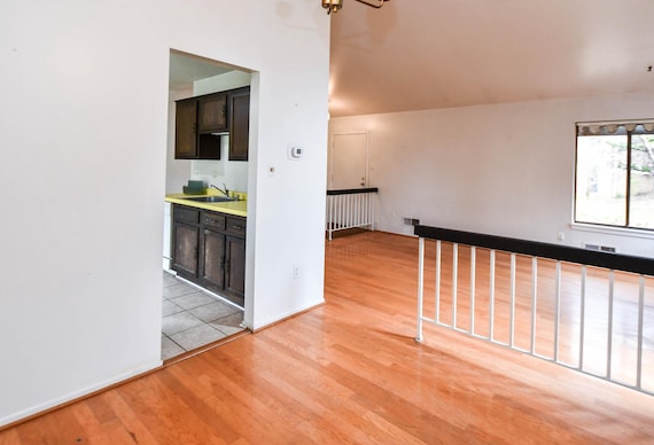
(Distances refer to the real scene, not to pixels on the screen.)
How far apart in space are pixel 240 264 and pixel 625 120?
554cm

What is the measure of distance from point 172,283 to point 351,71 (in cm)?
435

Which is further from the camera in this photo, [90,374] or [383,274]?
[383,274]

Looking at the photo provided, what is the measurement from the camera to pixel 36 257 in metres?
1.89

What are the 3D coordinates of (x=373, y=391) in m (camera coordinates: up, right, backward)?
(-1.01, 0.28, -2.24)

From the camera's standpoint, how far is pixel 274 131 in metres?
3.01

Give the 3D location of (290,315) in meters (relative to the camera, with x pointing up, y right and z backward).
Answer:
(-0.83, -0.32, -3.31)

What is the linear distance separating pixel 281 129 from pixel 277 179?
0.41 metres

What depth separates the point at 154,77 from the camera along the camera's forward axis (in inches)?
88.3

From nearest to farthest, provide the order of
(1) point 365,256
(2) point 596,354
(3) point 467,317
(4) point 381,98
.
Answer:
(2) point 596,354, (3) point 467,317, (1) point 365,256, (4) point 381,98

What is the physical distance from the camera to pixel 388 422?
77.2 inches

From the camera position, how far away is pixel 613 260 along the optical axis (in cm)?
202

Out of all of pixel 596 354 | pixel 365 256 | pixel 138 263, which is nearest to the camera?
pixel 138 263

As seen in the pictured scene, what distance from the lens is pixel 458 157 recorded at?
272 inches

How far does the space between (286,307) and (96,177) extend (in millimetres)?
1830

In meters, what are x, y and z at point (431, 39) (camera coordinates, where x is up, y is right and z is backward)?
(2.34, 1.34, -4.84)

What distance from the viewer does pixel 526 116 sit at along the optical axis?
6.10m

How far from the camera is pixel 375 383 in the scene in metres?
2.33

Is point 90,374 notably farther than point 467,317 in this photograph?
No

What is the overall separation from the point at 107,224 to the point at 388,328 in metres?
2.24

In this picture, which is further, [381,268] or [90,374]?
[381,268]

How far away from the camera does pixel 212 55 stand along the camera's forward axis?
253 cm

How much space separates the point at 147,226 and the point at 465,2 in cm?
393
